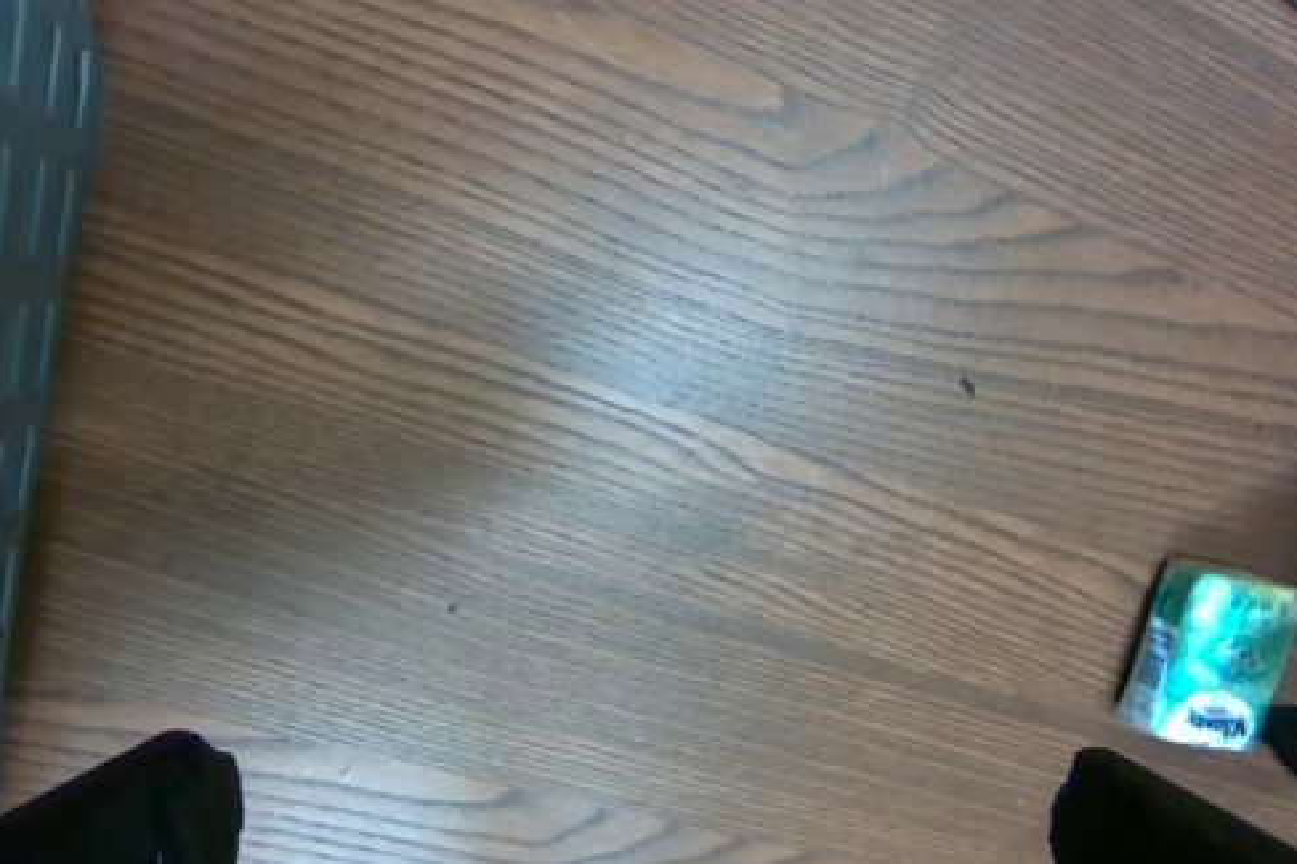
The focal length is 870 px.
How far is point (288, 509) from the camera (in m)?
0.305
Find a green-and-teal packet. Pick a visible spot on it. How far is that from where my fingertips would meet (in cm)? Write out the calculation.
Where the fingertips would meet: at (631, 786), depth ≈ 9.5 cm
Green-and-teal packet: at (1223, 623), depth ≈ 35.5 cm
Ahead = object depth - fingertip depth = 35.5 - 9.5 = 26.0 cm
Right of the fingertips ≈ 24.3 cm
Down from the fingertips ≈ 2.5 cm
Distance = √(ahead² + right² + down²) = √(26.0² + 24.3² + 2.5²) = 35.7 cm
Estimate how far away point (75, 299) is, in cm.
28.0
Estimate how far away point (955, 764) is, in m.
0.378
